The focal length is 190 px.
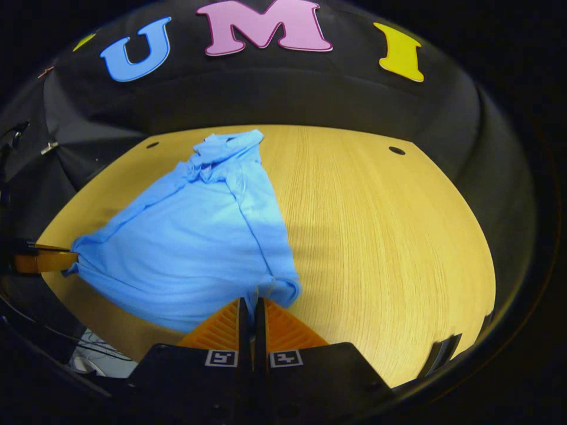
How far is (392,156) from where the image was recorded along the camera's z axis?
17.24 inches

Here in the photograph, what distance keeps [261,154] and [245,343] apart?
1.362 ft

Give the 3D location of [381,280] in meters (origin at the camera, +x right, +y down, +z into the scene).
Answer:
(0.118, 0.086, 0.186)

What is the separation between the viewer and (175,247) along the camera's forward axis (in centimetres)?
21.1

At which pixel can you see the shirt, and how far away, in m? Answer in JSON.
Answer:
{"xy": [202, 242], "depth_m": 0.218}

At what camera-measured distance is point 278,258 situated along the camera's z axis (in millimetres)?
203

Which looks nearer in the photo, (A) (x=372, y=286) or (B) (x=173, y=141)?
(A) (x=372, y=286)

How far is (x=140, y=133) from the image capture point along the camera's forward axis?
0.601 metres

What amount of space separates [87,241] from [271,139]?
52.1 centimetres

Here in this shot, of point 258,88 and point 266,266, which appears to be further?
point 258,88

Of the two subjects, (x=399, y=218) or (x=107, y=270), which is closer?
(x=107, y=270)

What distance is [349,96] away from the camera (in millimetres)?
467

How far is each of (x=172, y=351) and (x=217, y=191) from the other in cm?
27.5

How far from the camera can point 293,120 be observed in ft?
1.922

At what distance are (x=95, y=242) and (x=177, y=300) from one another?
0.211m

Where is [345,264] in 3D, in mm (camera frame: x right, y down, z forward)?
(74, 67, 205)

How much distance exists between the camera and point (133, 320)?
0.126 m

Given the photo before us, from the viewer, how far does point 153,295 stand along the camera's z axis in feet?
0.504
